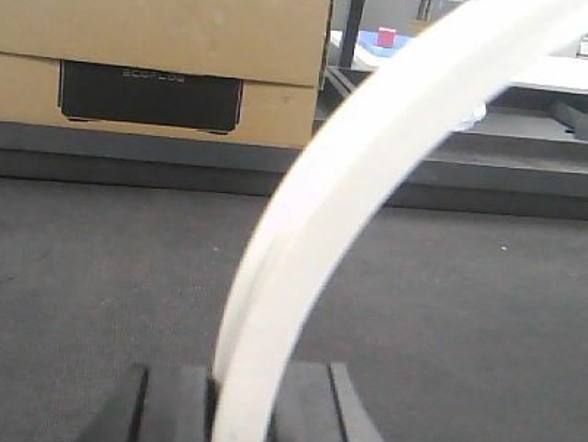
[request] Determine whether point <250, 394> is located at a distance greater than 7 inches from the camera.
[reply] No.
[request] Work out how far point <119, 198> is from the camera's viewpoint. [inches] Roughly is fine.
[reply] 37 inches.
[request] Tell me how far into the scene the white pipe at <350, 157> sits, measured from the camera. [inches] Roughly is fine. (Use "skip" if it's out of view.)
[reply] 3 inches.
